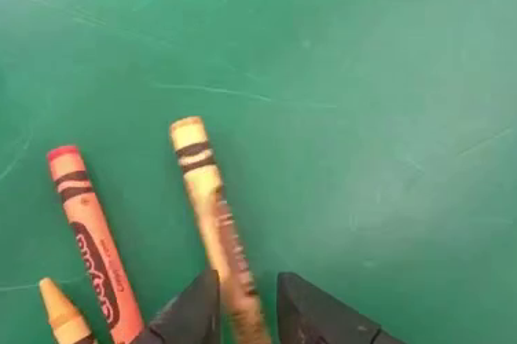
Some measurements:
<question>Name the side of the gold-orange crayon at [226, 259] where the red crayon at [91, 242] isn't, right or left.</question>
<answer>Right.</answer>
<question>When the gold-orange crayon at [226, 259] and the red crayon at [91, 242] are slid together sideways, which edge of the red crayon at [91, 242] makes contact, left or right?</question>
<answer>Right.</answer>
